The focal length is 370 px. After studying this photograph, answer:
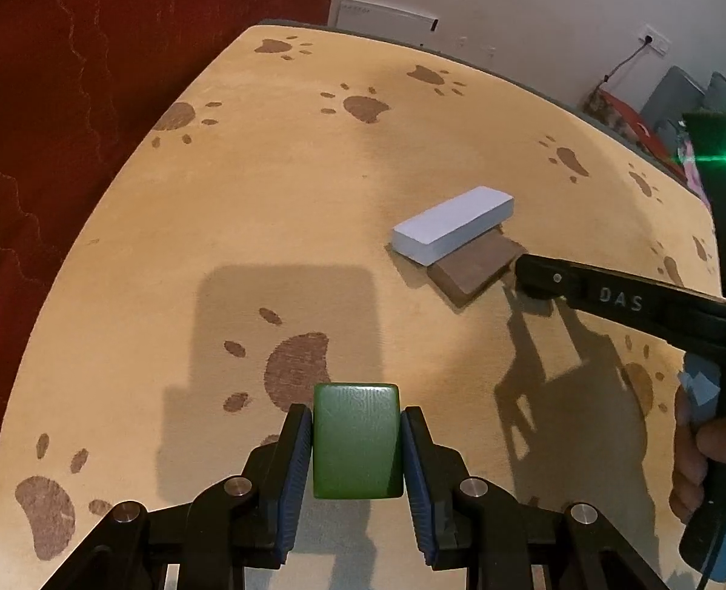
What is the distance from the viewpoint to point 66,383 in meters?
0.145

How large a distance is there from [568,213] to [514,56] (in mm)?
1497

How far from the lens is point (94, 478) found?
127mm

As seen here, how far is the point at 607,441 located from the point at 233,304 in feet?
0.805

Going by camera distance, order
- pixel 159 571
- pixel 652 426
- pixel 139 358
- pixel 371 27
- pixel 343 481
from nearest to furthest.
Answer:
pixel 159 571 → pixel 343 481 → pixel 139 358 → pixel 652 426 → pixel 371 27

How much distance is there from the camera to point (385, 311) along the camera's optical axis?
204 mm

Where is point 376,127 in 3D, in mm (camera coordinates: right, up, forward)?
(11, 136, 282)

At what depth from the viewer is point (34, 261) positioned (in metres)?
0.158

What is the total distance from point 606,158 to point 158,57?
19.14 inches

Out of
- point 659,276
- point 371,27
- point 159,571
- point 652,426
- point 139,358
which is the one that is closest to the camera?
point 159,571

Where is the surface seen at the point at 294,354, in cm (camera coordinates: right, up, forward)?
(-3.4, -2.9, 18.1)

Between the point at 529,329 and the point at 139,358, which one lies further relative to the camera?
the point at 529,329

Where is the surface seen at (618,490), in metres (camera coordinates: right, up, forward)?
(0.170, -0.124, 0.178)

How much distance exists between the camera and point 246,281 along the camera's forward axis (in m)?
0.195

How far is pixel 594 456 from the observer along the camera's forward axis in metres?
0.186

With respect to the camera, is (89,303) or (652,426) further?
(652,426)

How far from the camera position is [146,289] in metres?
0.180

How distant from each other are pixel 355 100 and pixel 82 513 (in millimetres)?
351

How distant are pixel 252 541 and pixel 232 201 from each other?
20.0cm

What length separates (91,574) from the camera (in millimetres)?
40

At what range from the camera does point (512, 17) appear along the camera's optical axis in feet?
3.781

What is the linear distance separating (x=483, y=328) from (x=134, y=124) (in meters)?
0.289

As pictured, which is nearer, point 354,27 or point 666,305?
point 666,305
